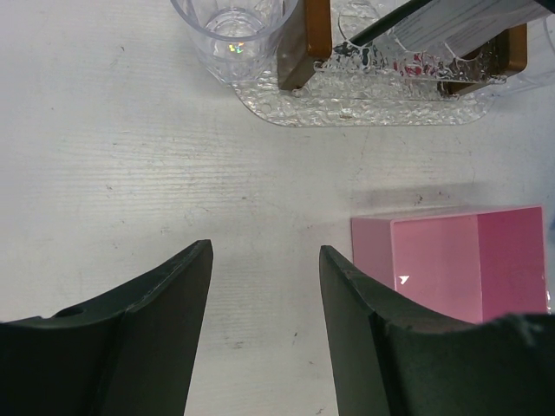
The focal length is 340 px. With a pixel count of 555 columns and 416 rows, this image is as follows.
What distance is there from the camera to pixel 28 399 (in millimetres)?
47

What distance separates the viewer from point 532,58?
283 millimetres

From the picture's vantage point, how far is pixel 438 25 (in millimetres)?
226

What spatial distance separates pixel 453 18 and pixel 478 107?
178mm

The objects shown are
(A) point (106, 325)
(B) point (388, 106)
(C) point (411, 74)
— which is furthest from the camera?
(B) point (388, 106)

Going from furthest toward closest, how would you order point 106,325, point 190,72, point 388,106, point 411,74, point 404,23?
point 388,106, point 190,72, point 411,74, point 404,23, point 106,325

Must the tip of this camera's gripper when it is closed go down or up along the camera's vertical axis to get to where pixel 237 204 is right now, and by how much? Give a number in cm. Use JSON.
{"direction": "up", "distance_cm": 2.3}

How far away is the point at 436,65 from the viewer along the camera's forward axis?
0.269m

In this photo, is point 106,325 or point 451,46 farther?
point 451,46

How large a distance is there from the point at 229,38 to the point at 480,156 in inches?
11.67

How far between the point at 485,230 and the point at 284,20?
0.285 meters

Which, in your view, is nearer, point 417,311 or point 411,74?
point 417,311

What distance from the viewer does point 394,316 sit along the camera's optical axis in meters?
0.072

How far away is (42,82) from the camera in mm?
265

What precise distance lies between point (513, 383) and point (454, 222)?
13.96 inches

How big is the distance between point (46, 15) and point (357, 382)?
335 mm

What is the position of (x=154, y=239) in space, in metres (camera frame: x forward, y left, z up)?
(0.285, 0.101, -0.023)

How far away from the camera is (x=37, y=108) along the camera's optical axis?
26.4 cm

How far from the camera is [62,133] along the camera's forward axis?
0.880ft

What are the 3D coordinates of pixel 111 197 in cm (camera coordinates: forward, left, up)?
(27.7, 13.4, 1.2)

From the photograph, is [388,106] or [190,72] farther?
[388,106]

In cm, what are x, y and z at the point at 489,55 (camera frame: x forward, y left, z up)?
(27.8, -17.6, 12.9)

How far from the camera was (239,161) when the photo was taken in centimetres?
30.1

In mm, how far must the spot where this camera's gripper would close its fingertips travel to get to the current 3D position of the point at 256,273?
161

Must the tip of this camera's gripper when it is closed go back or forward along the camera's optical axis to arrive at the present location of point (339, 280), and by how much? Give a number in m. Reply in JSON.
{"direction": "back", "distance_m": 0.049}

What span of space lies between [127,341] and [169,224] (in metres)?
0.227

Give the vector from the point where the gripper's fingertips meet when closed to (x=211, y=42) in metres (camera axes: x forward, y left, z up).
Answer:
(0.066, 0.036, 0.125)
